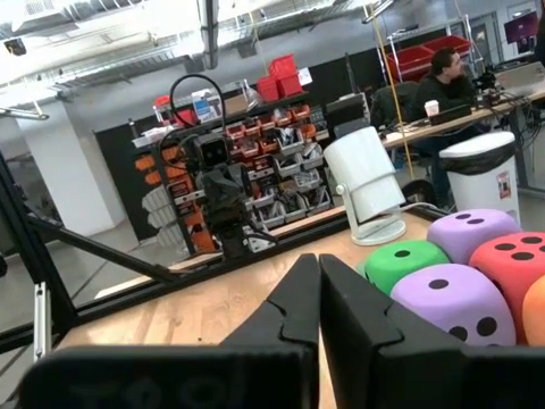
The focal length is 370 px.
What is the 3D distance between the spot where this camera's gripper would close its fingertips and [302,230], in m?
0.702

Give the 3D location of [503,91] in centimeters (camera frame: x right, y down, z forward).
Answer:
(151.2, -74.0, 236.5)

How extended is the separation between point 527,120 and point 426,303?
111.36 inches

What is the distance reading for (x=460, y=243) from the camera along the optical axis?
37.6 cm

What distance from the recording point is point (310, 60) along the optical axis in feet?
15.530

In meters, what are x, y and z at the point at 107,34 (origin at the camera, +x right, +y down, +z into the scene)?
(-1.804, -1.853, 4.050)

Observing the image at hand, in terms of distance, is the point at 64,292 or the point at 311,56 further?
the point at 311,56

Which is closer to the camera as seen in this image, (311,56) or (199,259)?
(199,259)

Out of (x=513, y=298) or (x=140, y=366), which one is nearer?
(x=140, y=366)

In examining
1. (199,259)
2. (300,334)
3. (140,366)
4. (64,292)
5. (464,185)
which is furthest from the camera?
(464,185)

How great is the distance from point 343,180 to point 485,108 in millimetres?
2104

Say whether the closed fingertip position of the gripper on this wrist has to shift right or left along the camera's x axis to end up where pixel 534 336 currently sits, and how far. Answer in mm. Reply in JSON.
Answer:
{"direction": "right", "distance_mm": 191}

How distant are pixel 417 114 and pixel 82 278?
3.340 m

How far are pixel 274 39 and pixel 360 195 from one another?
15.120 feet

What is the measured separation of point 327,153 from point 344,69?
4.070 meters

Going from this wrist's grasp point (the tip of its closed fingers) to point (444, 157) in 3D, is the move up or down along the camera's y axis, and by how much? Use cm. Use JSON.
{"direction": "up", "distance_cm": 29.7}

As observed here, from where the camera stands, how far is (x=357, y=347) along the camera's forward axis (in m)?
0.067

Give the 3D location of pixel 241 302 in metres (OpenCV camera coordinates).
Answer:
(-0.051, 0.162, 0.609)

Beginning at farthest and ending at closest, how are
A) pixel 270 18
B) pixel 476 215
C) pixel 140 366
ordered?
pixel 270 18
pixel 476 215
pixel 140 366

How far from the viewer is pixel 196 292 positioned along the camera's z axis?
2.342 feet

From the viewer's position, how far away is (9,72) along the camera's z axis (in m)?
3.949

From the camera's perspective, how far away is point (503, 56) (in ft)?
13.989

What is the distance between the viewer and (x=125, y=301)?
2.434 ft

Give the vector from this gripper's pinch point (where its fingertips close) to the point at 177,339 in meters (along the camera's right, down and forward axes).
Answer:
(-0.156, 0.183, 0.447)

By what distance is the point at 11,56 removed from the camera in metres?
3.914

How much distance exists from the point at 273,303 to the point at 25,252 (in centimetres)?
76.2

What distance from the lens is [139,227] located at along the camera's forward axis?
4.474 meters
